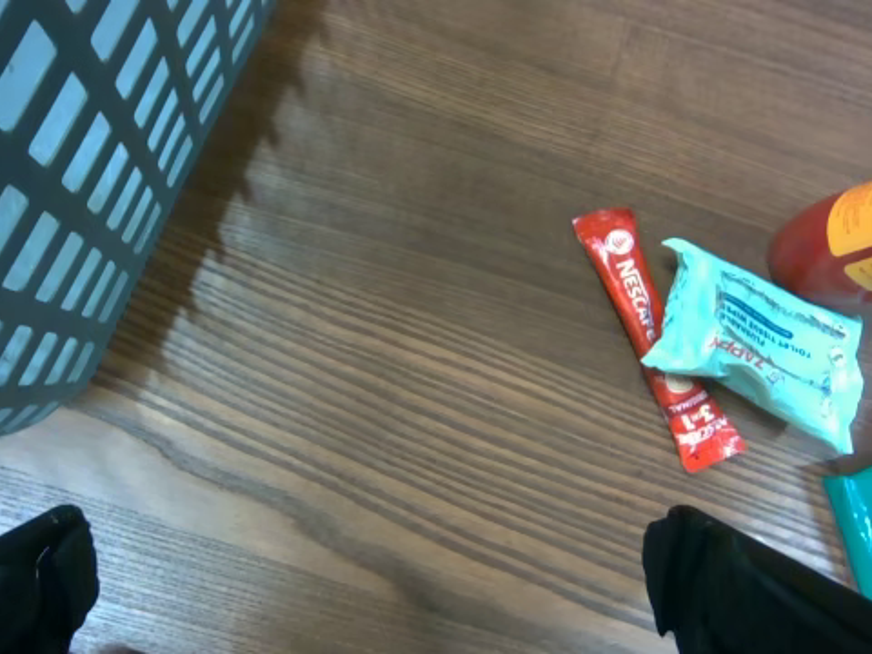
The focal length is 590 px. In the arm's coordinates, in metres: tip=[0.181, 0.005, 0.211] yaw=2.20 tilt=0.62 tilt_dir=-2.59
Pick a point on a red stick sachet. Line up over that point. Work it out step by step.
Red stick sachet: at (707, 436)
Going straight down, the gripper lands at: (356, 457)
Gap right in the image ≈ 0.189 m
Gap up in the image ≈ 0.012 m
Image right, in the arm's axes = (cos(yaw), sin(yaw)) = (cos(2.20), sin(2.20)) = (-0.589, 0.808)
Image up, in the arm's axes = (-sin(yaw), cos(yaw)) = (-0.808, -0.589)
Move = gap right × image right + gap up × image up = 0.189 × (-0.589, 0.808) + 0.012 × (-0.808, -0.589) = (-0.121, 0.146) m
Goal = tip + move = (0.181, 0.005) + (-0.121, 0.146) = (0.060, 0.151) m
Length of the move = √((-0.121)² + 0.146²) = 0.190 m
Lined up to begin with (within 0.02 m)? 0.190 ≥ 0.02, so no
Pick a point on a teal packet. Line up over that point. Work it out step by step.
Teal packet: at (747, 336)
Going straight down, the gripper lands at: (356, 457)
Gap right in the image ≈ 0.200 m
Gap up in the image ≈ 0.064 m
Image right, in the arm's axes = (cos(yaw), sin(yaw)) = (cos(2.20), sin(2.20)) = (-0.589, 0.808)
Image up, in the arm's axes = (-sin(yaw), cos(yaw)) = (-0.808, -0.589)
Move = gap right × image right + gap up × image up = 0.200 × (-0.589, 0.808) + 0.064 × (-0.808, -0.589) = (-0.170, 0.124) m
Goal = tip + move = (0.181, 0.005) + (-0.170, 0.124) = (0.011, 0.129) m
Length of the move = √((-0.170)² + 0.124²) = 0.210 m
Lined up to begin with (within 0.02 m)? 0.210 ≥ 0.02, so no
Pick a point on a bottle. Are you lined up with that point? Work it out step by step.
Bottle: at (869, 246)
Going straight down, the gripper lands at: (356, 457)
Gap right in the image ≈ 0.246 m
Gap up in the image ≈ 0.105 m
Image right, in the arm's axes = (cos(yaw), sin(yaw)) = (cos(2.20), sin(2.20)) = (-0.589, 0.808)
Image up, in the arm's axes = (-sin(yaw), cos(yaw)) = (-0.808, -0.589)
Move = gap right × image right + gap up × image up = 0.246 × (-0.589, 0.808) + 0.105 × (-0.808, -0.589) = (-0.230, 0.137) m
Goal = tip + move = (0.181, 0.005) + (-0.230, 0.137) = (-0.049, 0.142) m
Length of the move = √((-0.230)² + 0.137²) = 0.268 m
Lined up (within 0.02 m)? 0.268 ≥ 0.02, so no
